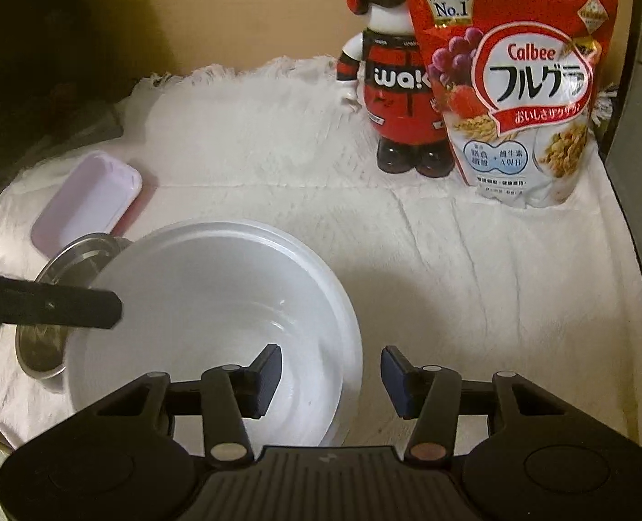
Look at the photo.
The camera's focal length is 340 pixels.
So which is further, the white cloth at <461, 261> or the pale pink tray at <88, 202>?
The pale pink tray.
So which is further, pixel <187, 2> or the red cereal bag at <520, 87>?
Pixel <187, 2>.
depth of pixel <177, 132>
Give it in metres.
0.429 m.
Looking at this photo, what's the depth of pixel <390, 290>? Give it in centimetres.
27.2 cm.
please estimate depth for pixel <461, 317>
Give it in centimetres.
24.3 cm.
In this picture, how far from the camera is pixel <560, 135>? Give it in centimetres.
23.3 cm.
